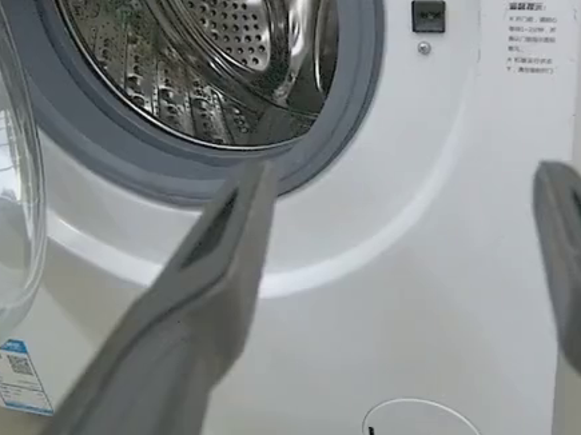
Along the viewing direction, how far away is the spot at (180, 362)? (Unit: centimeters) 7.9 cm.
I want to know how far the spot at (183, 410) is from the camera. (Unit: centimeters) 7.8 cm.
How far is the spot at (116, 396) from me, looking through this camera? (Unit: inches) 2.9 in.
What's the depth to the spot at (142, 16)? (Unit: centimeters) 87.2 cm.
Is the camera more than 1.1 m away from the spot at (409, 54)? No.
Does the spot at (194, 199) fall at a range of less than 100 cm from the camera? Yes.
